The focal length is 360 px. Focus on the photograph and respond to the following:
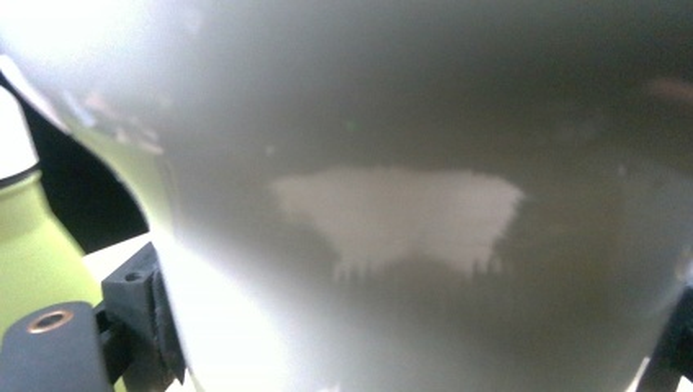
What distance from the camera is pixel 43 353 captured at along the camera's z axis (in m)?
0.059

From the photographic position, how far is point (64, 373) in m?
0.055

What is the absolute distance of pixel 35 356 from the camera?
0.058 m

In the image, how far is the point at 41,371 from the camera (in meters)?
0.055

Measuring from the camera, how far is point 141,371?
7.2 cm

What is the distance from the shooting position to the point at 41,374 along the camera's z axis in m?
0.055

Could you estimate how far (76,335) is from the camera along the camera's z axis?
62mm
